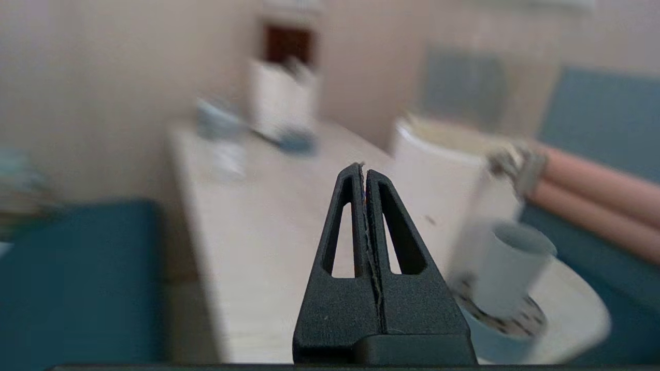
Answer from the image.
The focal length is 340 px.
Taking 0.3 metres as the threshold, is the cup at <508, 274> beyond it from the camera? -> yep
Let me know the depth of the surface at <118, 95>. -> 1.038 metres
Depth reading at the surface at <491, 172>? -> 0.434 metres
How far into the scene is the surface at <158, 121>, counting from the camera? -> 1.124 metres
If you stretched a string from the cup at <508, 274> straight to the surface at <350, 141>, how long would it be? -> 0.852 metres
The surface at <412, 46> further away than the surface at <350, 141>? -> yep
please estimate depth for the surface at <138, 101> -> 1.070 metres
